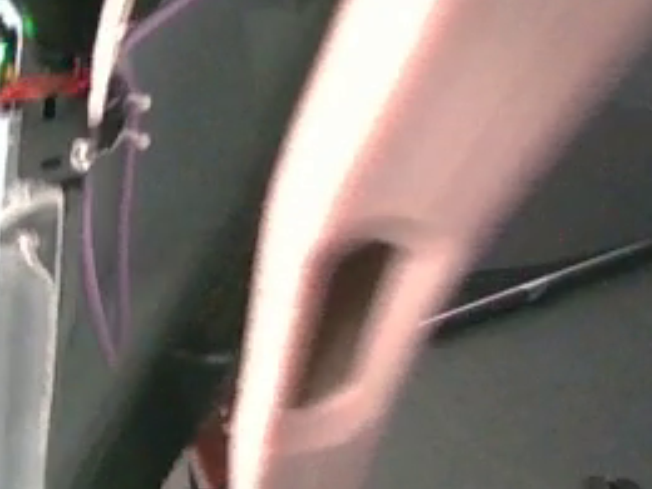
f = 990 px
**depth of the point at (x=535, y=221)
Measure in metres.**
0.410 m

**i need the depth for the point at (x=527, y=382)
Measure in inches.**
15.3 in

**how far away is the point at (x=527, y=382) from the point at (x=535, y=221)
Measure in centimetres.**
6.8 cm

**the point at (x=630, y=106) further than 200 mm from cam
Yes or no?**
yes

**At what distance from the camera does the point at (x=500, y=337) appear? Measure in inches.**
15.7 in

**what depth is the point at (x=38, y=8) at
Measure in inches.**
18.3 in

